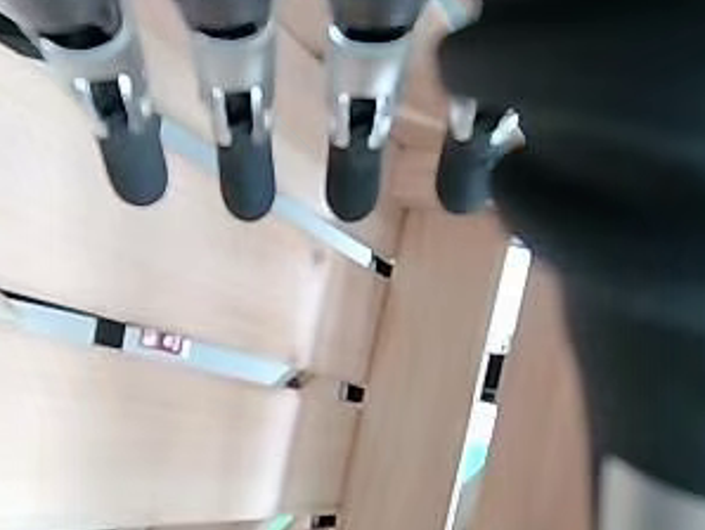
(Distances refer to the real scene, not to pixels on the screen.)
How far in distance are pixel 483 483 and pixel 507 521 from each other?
2.2 centimetres

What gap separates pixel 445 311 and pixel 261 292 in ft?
0.382

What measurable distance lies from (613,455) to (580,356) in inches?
0.40

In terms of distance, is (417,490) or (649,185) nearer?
(649,185)

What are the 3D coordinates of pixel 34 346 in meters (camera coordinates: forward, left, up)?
(0.226, 0.098, -0.025)

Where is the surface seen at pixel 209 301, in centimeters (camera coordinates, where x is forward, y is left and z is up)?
(30.0, 5.8, -1.5)

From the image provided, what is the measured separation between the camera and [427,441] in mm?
387

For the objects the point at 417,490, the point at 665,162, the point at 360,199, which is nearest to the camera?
the point at 665,162

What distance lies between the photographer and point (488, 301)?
39.3 centimetres

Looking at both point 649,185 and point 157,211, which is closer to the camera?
point 649,185

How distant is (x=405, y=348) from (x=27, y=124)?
235 mm

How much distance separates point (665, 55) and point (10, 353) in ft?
0.691

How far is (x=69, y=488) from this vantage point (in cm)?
23.8

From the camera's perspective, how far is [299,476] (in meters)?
0.360

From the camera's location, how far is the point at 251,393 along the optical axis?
1.069ft

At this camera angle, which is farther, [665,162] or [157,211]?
[157,211]

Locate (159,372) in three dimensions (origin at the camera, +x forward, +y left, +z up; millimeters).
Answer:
(276, 73, -40)

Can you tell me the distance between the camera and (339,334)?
38.3 cm

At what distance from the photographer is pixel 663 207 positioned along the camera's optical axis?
56 millimetres

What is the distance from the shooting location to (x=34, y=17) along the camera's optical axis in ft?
0.345

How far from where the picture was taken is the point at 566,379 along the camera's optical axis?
0.363 m

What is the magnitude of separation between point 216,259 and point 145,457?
8.4 cm

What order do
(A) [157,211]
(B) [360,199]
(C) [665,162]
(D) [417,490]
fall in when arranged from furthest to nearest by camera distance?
(D) [417,490], (A) [157,211], (B) [360,199], (C) [665,162]
